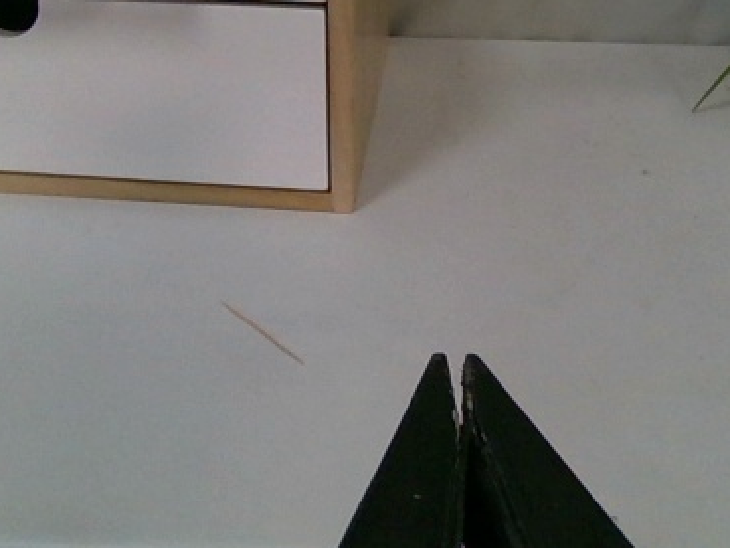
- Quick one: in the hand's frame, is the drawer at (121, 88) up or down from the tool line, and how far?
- down: 8 centimeters
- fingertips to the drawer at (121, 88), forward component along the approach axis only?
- 30 centimeters
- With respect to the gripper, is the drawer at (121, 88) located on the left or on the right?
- left
